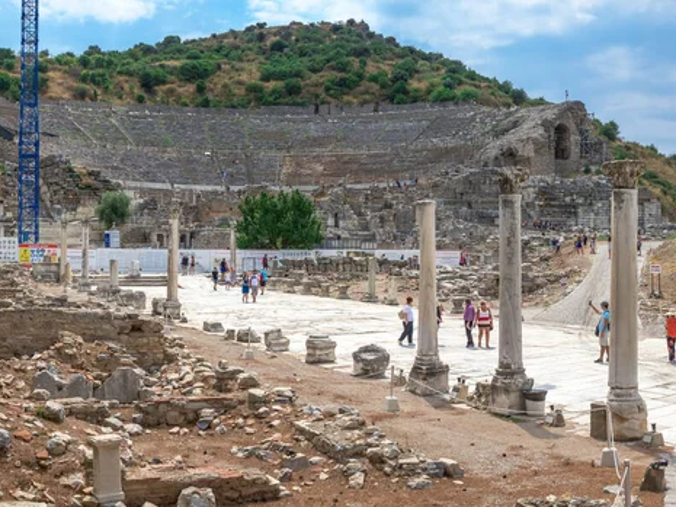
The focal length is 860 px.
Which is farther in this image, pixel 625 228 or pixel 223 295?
pixel 223 295

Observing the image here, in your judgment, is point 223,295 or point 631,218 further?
point 223,295

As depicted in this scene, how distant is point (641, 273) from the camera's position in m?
31.7

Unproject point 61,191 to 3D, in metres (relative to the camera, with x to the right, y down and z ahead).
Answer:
(-21.59, -4.89, 67.28)

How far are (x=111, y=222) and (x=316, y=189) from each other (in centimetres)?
1897

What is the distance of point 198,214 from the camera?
6748 centimetres

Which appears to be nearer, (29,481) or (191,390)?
(29,481)

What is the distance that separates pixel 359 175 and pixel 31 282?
4822 centimetres

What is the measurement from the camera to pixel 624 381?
11055mm

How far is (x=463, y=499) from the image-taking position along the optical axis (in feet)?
27.6

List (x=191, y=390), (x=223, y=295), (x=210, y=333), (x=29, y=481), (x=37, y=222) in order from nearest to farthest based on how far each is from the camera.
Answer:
(x=29, y=481) → (x=191, y=390) → (x=210, y=333) → (x=223, y=295) → (x=37, y=222)

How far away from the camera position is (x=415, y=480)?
8.87 meters

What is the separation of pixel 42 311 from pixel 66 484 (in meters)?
6.95

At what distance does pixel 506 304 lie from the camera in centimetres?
1315

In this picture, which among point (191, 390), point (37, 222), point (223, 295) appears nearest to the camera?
point (191, 390)

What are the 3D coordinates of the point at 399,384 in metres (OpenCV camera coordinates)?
(1.05, 2.24, 14.71)

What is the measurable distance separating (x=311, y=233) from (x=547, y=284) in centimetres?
2143

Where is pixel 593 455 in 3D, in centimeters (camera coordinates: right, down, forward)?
(298, 235, 998)

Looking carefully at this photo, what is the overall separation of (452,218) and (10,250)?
29742mm

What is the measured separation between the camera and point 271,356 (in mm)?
17803

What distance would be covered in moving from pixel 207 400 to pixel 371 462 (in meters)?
3.13

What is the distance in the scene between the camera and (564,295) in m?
29.3

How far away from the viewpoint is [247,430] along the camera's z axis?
11091 millimetres
